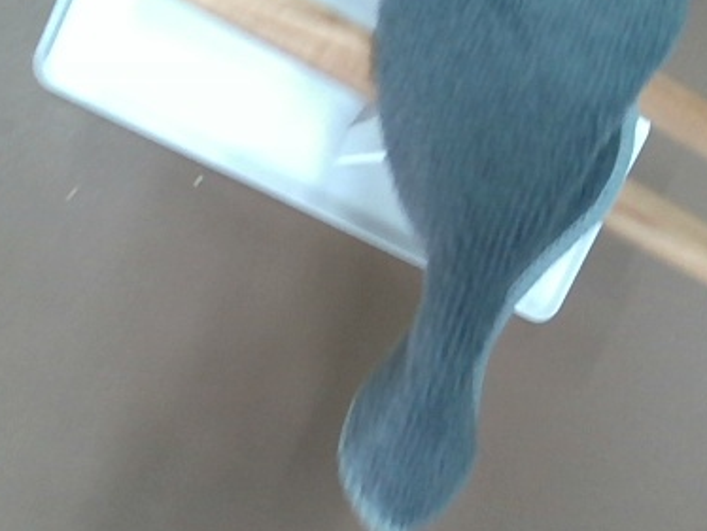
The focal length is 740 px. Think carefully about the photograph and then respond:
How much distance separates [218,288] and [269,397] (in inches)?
2.06

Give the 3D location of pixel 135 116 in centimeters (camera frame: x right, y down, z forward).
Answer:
(-8.3, -5.7, 28.3)

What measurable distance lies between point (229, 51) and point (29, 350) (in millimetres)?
141

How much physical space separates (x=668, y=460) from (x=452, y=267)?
0.271m

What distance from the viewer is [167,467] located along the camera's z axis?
30.5cm

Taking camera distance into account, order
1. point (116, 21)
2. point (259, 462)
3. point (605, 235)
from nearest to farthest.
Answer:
point (116, 21), point (259, 462), point (605, 235)

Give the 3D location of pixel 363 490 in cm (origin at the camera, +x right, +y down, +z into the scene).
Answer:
(0.2, 5.4, 17.2)

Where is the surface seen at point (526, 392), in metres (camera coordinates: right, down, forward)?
(0.081, 0.059, 0.339)

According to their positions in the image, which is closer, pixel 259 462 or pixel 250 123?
pixel 250 123

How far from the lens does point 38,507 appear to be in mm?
295

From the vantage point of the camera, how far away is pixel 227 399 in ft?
1.009

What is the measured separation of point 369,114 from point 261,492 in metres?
0.168

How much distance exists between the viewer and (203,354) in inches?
11.92

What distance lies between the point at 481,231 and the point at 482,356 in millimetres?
27

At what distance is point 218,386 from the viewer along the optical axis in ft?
1.004

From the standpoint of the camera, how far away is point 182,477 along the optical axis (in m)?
0.307

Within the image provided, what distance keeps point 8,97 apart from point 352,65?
0.538 ft

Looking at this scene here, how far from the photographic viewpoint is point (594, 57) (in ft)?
0.489

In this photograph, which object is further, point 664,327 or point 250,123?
point 664,327

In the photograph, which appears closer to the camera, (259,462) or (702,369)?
(259,462)

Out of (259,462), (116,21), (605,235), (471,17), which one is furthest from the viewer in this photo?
(605,235)

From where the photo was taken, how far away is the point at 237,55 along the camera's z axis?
0.287 meters

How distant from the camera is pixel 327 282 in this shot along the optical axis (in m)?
0.311
